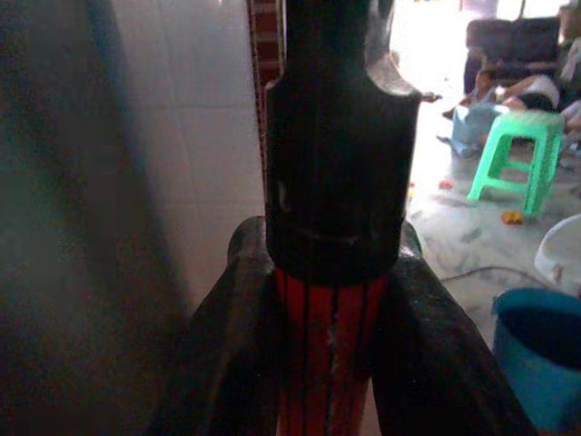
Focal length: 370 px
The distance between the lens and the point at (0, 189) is 18.9 inches.
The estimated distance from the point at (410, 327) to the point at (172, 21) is 31.6 inches.
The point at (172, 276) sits 37.9 inches from the camera.
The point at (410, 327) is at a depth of 2.4 inches.
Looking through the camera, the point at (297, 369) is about 2.9 inches away.
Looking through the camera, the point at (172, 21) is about 27.9 inches away.
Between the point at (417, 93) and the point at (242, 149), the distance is 31.0 inches.
